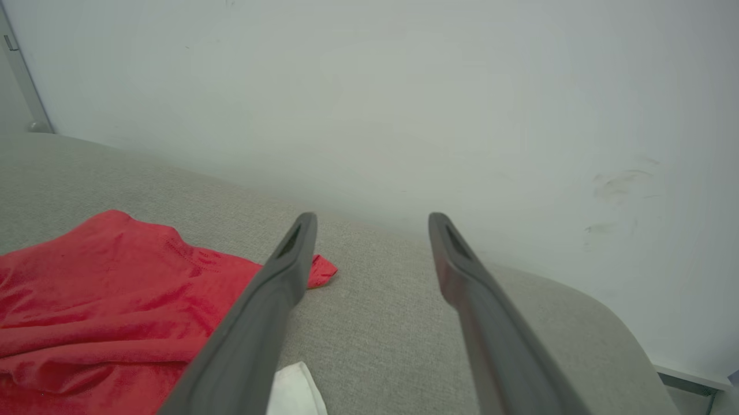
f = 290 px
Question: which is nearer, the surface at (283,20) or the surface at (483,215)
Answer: The surface at (283,20)

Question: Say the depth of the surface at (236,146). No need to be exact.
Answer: 62 cm

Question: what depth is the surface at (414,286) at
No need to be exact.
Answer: 34 cm

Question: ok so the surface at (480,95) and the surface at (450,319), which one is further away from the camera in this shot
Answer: The surface at (480,95)

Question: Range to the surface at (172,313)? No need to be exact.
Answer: 23 cm

